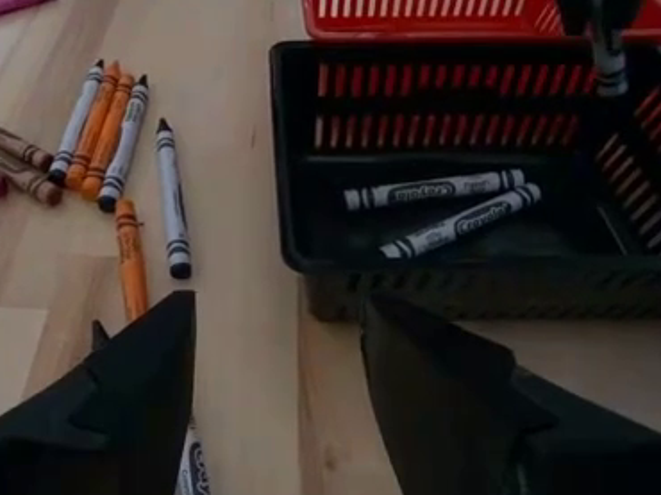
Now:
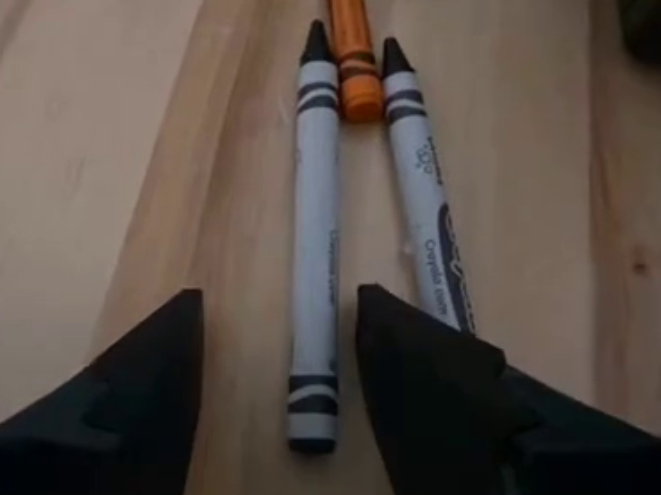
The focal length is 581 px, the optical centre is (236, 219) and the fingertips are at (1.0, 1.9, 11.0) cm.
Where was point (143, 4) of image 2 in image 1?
[8, 324]
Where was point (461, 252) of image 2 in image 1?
[213, 473]
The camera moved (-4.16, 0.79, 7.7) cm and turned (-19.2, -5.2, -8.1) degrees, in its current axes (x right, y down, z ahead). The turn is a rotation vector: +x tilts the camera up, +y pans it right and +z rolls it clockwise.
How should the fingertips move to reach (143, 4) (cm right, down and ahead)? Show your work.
In image 1: (8, 324)
Lens distortion: small
With the camera's turn undone = (8, 324) rotated by (19.2, 5.2, 8.1) degrees = (68, 99)
Shift in y = 99 - 4 = 95 px
Pixels from centre = 99 - 219 = -120 px
Depth = (focal length * move down - pixels from centre * move ahead) / shift = (581 * 0.79 - (-120) * 7.7) / 95 = (458.99 - (-924)) / 95 = 1382.99 / 95 = 14.6 cm
Right of the camera = (x - centre x) * depth / focal length = (143 - 236) * 14.6 / 581 = -2.3 cm
Down from the camera = (y - centre y) * depth / focal length = (4 - 219) * 14.6 / 581 = -5.4 cm
From the fingertips = (right, down, depth) - fingertips = (-2.3, -5.4, 14.6) - (1.0, 1.9, 11.0) = (-3.3, -7.3, 3.6) cm
Between the fingers? no
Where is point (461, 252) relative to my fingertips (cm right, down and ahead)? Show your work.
In image 1: (213, 473)
Lens distortion: small
With the camera's turn undone = (213, 473) rotated by (19.2, 5.2, 8.1) degrees = (246, 263)
Shift in x = 246 - 461 = -215 px
Pixels from centre = 246 - 236 = 10 px
Depth = (focal length * move right - pixels from centre * move ahead) / shift = (581 * (-4.16) - 10 * 7.7) / (-215) = (-2416.96 - 77) / (-215) = -2493.96 / (-215) = 11.6 cm
Right of the camera = (x - centre x) * depth / focal length = (461 - 236) * 11.6 / 581 = 4.5 cm
Down from the camera = (y - centre y) * depth / focal length = (252 - 219) * 11.6 / 581 = 0.7 cm
From the fingertips = (right, down, depth) - fingertips = (4.5, 0.7, 11.6) - (1.0, 1.9, 11.0) = (3.5, -1.2, 0.6) cm
Between the fingers? maybe
